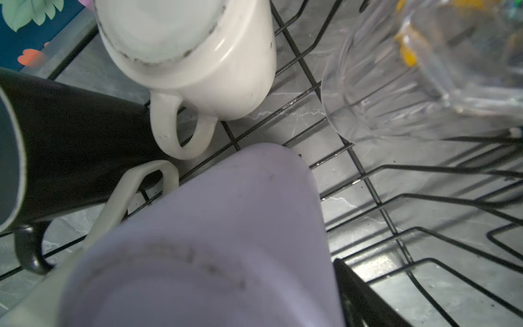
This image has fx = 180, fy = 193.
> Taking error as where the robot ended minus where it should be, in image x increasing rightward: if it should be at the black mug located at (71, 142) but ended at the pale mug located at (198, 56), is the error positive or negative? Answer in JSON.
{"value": "positive"}
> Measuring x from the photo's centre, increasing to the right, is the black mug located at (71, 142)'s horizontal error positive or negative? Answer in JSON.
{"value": "negative"}
